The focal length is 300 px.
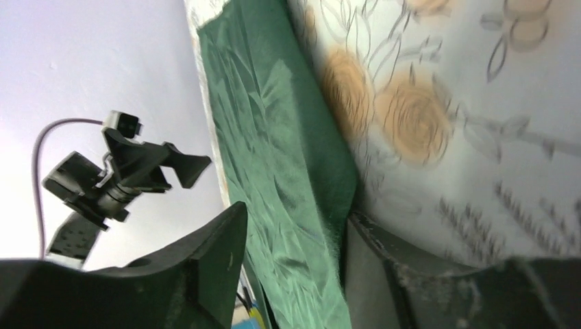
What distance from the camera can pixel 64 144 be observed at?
0.65 meters

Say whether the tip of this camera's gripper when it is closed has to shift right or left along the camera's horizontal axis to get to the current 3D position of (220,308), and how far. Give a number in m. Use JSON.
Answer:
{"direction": "left", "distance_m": 0.021}

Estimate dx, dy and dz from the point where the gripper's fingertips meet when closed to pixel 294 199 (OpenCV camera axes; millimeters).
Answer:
(1, 2, 37)

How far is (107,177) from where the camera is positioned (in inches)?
19.39

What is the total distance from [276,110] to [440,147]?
0.337 feet

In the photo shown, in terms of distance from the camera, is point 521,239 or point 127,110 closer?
point 521,239

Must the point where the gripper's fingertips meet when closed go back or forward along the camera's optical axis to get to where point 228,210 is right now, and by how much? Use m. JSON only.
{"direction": "back", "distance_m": 0.028}

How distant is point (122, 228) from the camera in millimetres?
781

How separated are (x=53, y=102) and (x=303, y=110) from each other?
0.70 m

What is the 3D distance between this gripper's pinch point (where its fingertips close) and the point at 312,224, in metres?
0.03

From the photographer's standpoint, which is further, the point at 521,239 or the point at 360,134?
the point at 360,134

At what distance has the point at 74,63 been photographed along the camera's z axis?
0.60 metres

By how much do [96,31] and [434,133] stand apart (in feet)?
2.39

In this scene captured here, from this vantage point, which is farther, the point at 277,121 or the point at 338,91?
the point at 277,121

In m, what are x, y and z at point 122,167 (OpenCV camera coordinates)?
(-0.250, -0.001, 0.430)

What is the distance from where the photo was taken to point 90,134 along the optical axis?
66.6 cm

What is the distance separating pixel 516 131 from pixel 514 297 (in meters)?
0.05

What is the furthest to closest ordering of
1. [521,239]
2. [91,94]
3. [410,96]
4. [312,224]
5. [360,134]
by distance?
[91,94], [312,224], [360,134], [410,96], [521,239]

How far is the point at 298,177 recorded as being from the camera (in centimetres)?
16.3

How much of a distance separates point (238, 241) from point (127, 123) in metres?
0.49

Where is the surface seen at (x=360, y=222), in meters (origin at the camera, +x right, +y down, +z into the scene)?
(0.024, 0.020, 0.107)

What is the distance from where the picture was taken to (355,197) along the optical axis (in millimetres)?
135

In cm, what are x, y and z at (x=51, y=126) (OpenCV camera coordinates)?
(-52.1, -8.9, 63.0)

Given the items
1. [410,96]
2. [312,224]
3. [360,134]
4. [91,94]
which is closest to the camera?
[410,96]

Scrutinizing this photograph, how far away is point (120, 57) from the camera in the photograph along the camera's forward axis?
63.2 cm

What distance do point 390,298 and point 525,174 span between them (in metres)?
0.04

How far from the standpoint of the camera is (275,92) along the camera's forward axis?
164 mm
